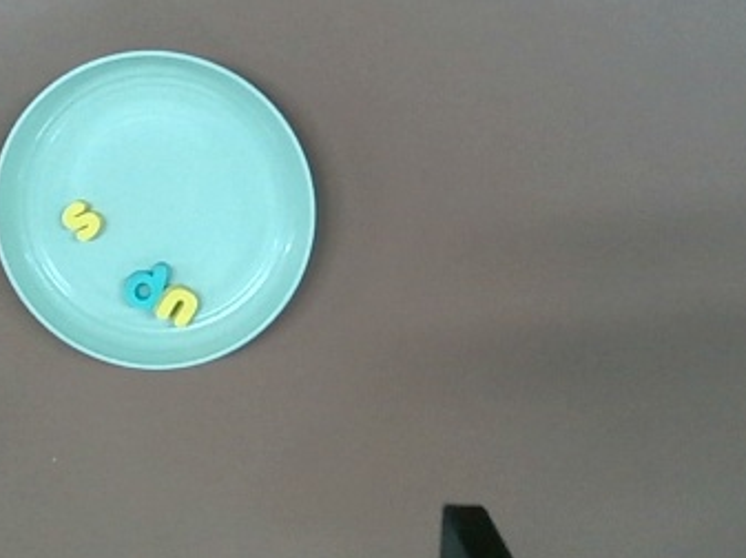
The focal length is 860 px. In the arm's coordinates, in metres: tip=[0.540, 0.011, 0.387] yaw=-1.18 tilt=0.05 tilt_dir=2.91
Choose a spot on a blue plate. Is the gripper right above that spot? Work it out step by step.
Blue plate: pixel (175, 151)
Where the gripper would land: (247, 212)
Error right in the picture ≈ -0.044 m
Error up in the picture ≈ 0.039 m
Picture right, in the arm's axes = (cos(yaw), sin(yaw)) = (cos(-1.18), sin(-1.18)) = (0.381, -0.925)
Picture up, in the arm's axes = (-sin(yaw), cos(yaw)) = (0.925, 0.381)
Move = error right × picture right + error up × picture up = -0.044 × (0.381, -0.925) + 0.039 × (0.925, 0.381) = (0.019, 0.056) m
Goal = tip + move = (0.540, 0.011) + (0.019, 0.056) = (0.559, 0.067) m
Length of the move = √(0.019² + 0.056²) = 0.059 m
Lined up (within 0.02 m)? 0.059 ≥ 0.02, so no
